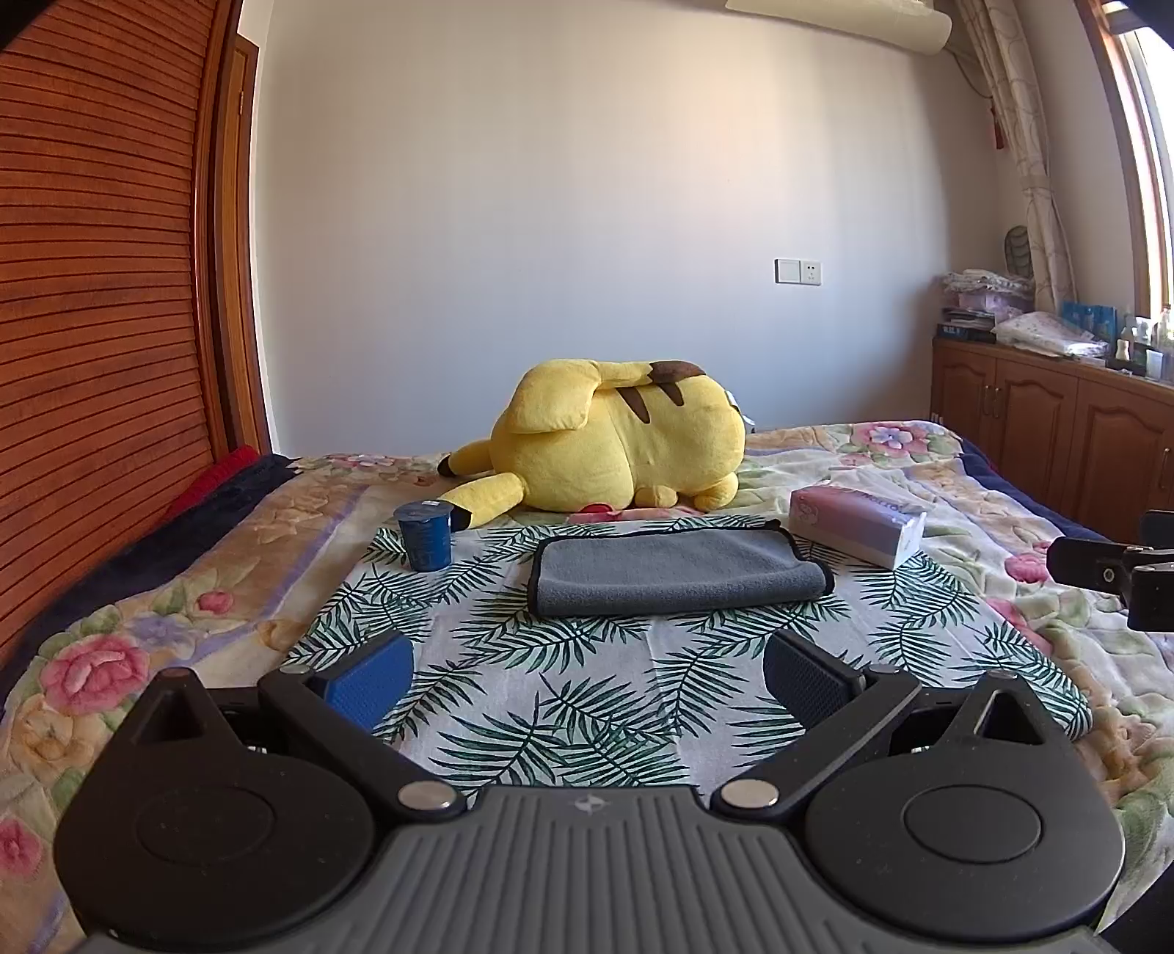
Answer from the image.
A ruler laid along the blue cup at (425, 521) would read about 8.0 cm.
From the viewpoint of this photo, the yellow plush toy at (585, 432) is 77.5 cm away.
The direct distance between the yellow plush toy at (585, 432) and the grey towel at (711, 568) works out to 30.4 cm.
